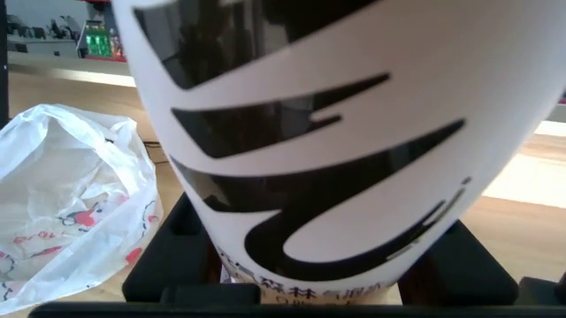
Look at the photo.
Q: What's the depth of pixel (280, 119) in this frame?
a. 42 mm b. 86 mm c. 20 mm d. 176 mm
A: a.
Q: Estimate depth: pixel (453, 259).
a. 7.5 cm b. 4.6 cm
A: a.
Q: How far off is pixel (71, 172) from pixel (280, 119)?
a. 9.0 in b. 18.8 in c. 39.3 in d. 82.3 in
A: b.
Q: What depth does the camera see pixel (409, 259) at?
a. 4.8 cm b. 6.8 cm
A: b.
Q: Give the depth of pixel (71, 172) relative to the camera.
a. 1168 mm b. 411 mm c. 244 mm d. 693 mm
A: b.
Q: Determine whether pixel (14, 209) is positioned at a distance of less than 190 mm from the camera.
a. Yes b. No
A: b.
